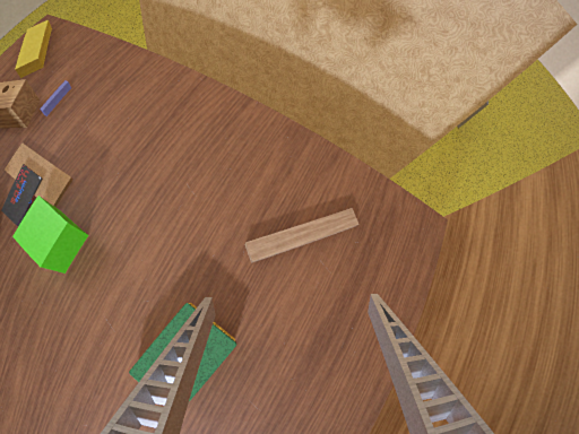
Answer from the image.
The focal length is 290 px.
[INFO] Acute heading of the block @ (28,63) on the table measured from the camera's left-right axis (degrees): 68
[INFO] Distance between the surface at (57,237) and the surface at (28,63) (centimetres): 36.2
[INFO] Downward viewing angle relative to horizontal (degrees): 68
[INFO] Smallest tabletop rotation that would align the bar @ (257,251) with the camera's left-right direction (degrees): 21
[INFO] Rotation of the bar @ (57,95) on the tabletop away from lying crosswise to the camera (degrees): 66
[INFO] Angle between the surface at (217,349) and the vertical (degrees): 90
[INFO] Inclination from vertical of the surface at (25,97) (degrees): 0
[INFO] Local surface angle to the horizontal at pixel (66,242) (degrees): 90
